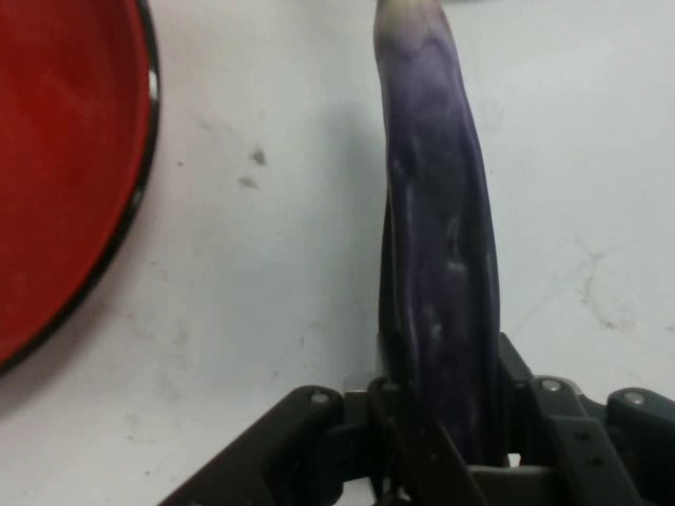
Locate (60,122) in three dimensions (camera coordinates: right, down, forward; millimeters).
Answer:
(-116, -54, 269)

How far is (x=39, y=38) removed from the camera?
27.3 cm

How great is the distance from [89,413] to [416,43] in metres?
0.192

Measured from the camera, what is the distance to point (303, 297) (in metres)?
0.259

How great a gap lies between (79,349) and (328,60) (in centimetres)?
15.7

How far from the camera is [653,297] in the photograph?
253 millimetres

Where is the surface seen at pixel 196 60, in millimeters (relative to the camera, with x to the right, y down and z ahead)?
(-60, -82, 273)

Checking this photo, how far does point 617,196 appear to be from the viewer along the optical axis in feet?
0.848

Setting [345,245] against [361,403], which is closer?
[361,403]

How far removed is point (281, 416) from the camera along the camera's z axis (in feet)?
0.413

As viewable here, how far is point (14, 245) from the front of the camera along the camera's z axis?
0.864 ft

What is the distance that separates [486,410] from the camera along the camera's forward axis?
15.3 cm

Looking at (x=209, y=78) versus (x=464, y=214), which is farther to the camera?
(x=209, y=78)

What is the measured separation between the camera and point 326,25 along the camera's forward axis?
0.889 ft

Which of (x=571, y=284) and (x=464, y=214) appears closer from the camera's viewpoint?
(x=464, y=214)

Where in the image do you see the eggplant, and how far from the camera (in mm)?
(438,242), 161 mm

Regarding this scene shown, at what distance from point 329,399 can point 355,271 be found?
0.419 feet

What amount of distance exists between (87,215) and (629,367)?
8.76 inches
